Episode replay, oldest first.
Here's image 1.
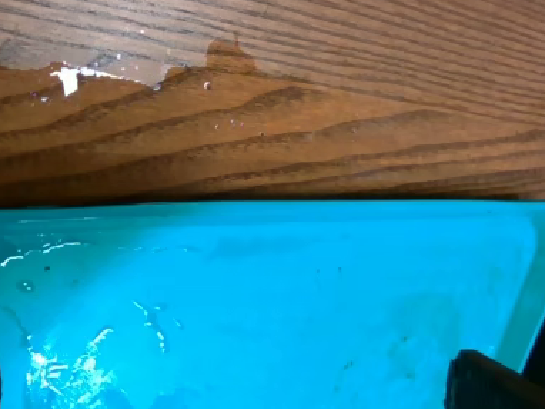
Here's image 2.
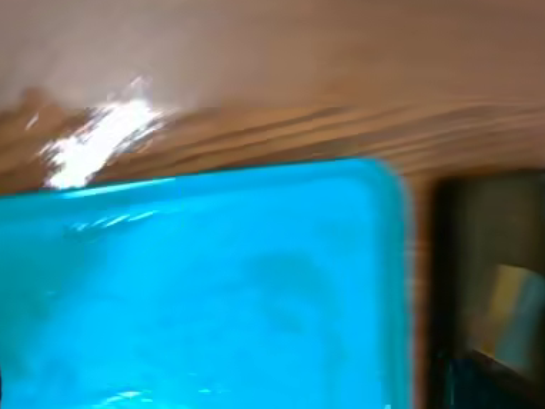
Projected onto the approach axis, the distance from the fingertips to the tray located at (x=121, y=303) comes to 175 mm.
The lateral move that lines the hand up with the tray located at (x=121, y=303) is 67 mm left.
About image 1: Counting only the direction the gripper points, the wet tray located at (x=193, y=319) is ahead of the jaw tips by 103 mm.
